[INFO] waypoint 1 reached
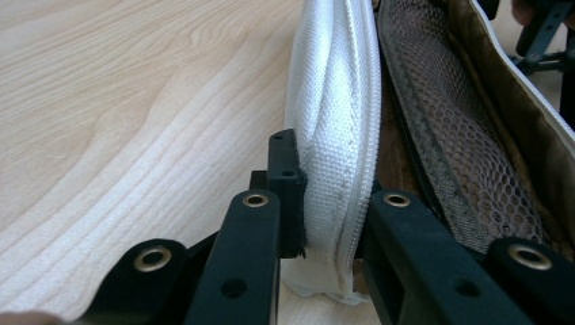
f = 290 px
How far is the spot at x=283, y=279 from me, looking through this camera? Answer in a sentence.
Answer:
The spot at x=283, y=279 sits about 132 millimeters away.
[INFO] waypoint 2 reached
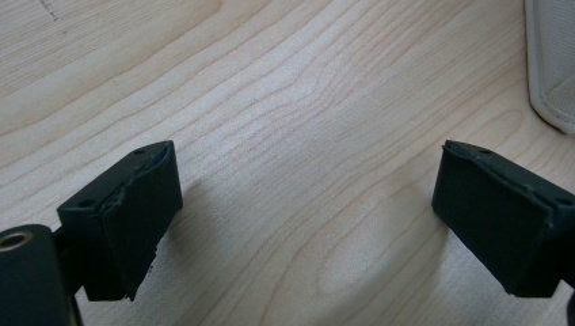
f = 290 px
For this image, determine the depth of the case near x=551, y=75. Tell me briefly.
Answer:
109 millimeters or so.
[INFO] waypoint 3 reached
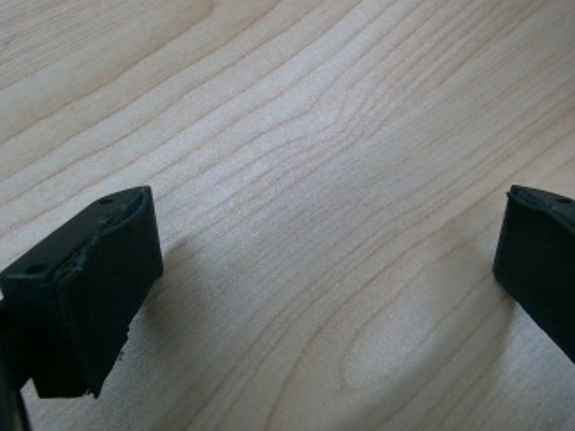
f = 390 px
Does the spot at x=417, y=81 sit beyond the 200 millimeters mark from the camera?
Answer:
nope
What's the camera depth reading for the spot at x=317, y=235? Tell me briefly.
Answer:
Estimated at 102 millimeters.
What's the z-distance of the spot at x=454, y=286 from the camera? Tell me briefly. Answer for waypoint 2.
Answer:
Approximately 89 millimeters.
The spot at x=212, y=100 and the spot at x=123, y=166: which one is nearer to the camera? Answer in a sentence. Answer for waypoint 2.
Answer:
The spot at x=123, y=166 is closest.
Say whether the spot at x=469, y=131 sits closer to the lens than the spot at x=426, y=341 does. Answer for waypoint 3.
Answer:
nope
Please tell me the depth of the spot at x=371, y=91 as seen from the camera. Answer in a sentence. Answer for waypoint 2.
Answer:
It's roughly 117 millimeters from the lens.
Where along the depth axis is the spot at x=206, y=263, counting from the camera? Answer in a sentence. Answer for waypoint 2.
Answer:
It's 91 millimeters away.
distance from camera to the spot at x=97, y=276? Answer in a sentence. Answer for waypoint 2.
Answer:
The spot at x=97, y=276 sits about 61 millimeters away.
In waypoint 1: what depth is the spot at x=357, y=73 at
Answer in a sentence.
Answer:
It's 89 millimeters away.
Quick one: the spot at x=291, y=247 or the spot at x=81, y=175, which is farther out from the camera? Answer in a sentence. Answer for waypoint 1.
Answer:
That's the spot at x=81, y=175.
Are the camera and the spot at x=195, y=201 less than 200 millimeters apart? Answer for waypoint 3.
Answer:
yep
